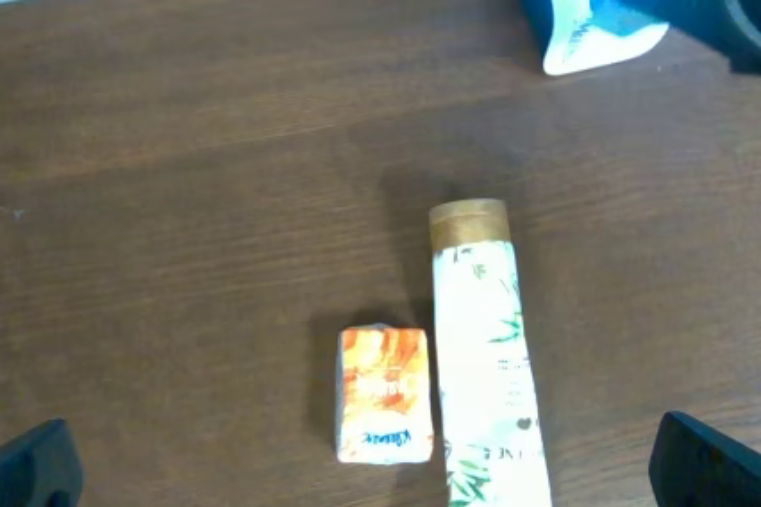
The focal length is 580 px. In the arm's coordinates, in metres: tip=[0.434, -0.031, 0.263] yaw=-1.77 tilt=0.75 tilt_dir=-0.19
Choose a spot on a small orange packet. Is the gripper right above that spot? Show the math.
Small orange packet: at (386, 432)
Spot straight below the gripper: (368, 426)
Offset right in the image: about 0.011 m
Offset up in the image: about -0.004 m
Image right, in the arm's axes = (cos(yaw), sin(yaw)) = (cos(-1.77), sin(-1.77)) = (-0.198, -0.980)
Image up, in the arm's axes = (-sin(yaw), cos(yaw)) = (0.980, -0.198)
Move = offset right * image right + offset up * image up = 0.011 * (-0.198, -0.980) + (-0.004) * (0.980, -0.198) = (-0.006, -0.010) m
Goal = tip + move = (0.434, -0.031) + (-0.006, -0.010) = (0.428, -0.041) m
Length of the move = sqrt((-0.006)^2 + (-0.010)^2) = 0.012 m
Lined up (within 0.02 m)? 0.012 < 0.02, so yes
